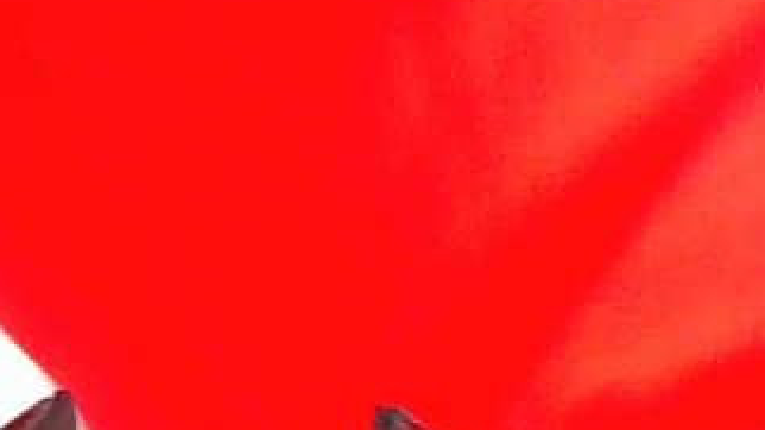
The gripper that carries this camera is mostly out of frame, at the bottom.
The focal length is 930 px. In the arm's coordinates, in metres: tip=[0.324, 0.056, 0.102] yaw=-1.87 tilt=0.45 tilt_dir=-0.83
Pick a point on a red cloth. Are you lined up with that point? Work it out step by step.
Red cloth: at (538, 93)
Spot straight below the gripper: (148, 207)
Offset right in the image ≈ 0.102 m
Offset up in the image ≈ 0.023 m
Image right, in the arm's axes = (cos(yaw), sin(yaw)) = (cos(-1.87), sin(-1.87)) = (-0.295, -0.956)
Image up, in the arm's axes = (-sin(yaw), cos(yaw)) = (0.956, -0.295)
Move = offset right · image right + offset up · image up = 0.102 · (-0.295, -0.956) + 0.023 · (0.956, -0.295) = (-0.008, -0.104) m
Goal = tip + move = (0.324, 0.056) + (-0.008, -0.104) = (0.316, -0.048) m
Length of the move = √((-0.008)² + (-0.104)²) = 0.104 m
Lined up (within 0.02 m)? 0.104 ≥ 0.02, so no
